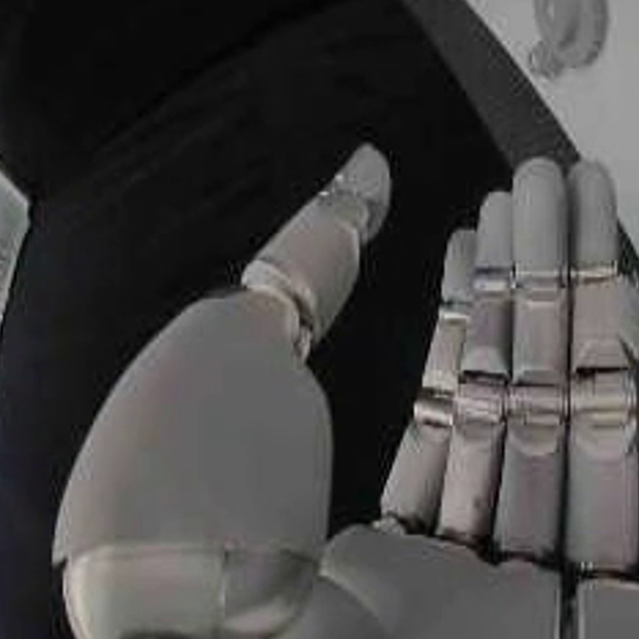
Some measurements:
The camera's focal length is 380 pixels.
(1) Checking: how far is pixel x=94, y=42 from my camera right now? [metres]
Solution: 0.99
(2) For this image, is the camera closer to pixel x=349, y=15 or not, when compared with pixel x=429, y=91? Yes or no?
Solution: no
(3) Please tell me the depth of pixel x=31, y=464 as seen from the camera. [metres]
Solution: 0.96
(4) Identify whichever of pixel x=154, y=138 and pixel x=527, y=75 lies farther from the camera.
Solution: pixel x=154, y=138
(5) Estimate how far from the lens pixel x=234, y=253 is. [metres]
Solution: 0.94
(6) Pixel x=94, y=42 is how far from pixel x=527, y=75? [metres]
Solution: 1.30
